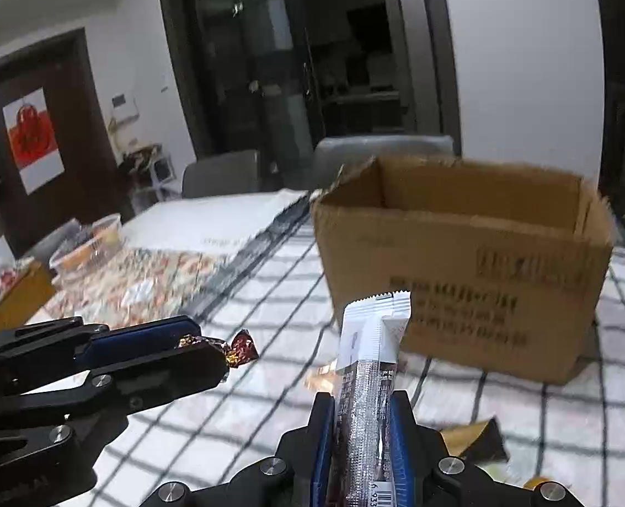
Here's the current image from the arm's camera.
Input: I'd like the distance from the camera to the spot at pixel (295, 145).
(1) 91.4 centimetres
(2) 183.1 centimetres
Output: 2
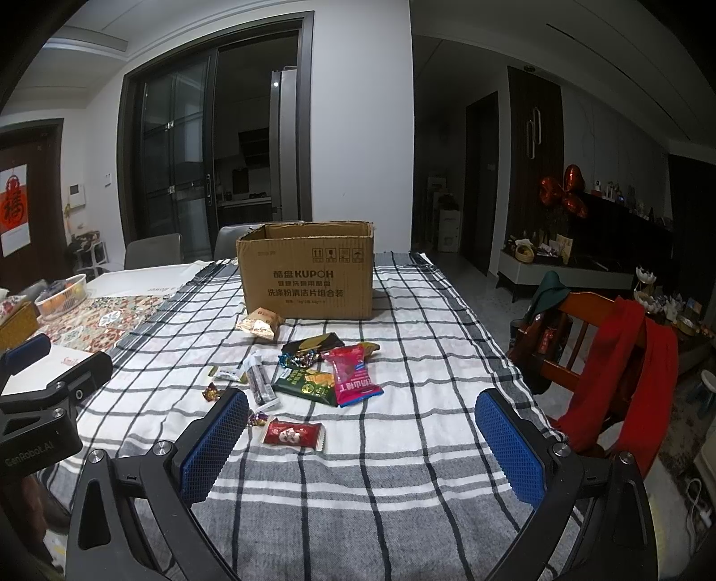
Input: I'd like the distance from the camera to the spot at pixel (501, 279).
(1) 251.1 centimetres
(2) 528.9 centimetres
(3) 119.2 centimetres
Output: 1
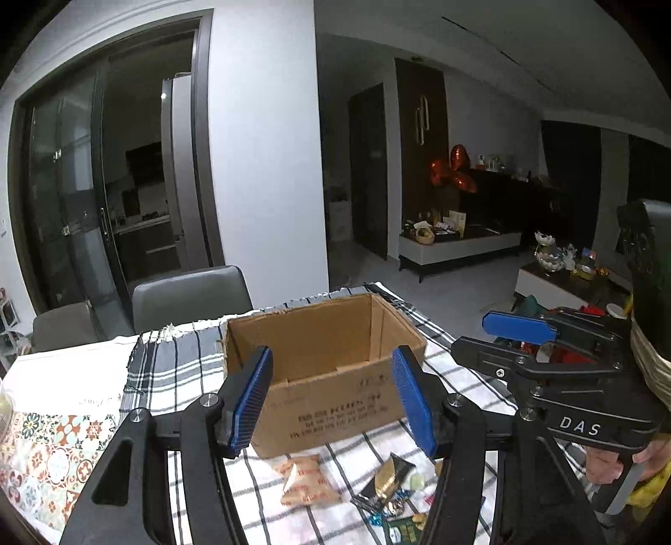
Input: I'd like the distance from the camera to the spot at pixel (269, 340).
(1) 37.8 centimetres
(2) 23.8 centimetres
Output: 1
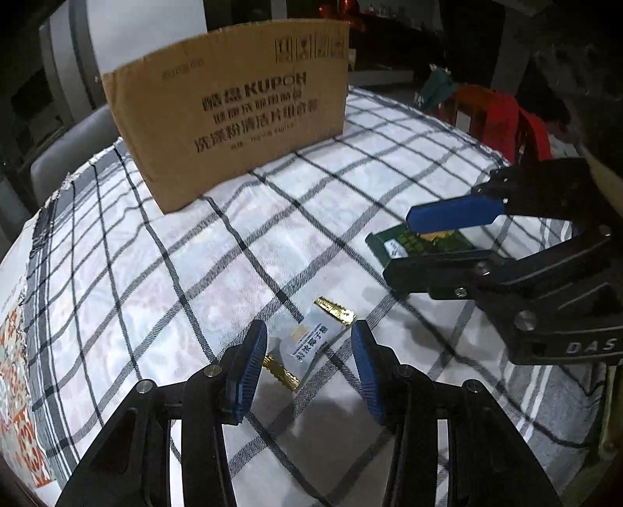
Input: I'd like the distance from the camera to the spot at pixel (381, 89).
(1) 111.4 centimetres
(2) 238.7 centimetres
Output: 2
